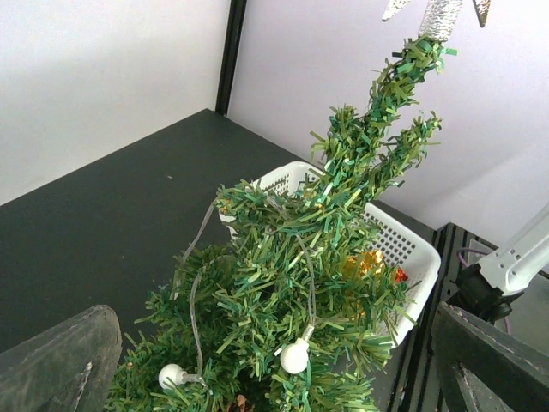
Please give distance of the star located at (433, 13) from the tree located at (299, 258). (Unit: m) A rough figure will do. About 0.13 m.
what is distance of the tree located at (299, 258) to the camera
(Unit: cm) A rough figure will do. Maybe 19 cm.
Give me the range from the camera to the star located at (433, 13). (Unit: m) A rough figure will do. 0.13 m from the camera.
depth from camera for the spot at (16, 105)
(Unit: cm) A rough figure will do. About 52 cm from the camera.
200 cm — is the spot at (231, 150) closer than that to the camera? Yes.
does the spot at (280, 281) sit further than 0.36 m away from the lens No.
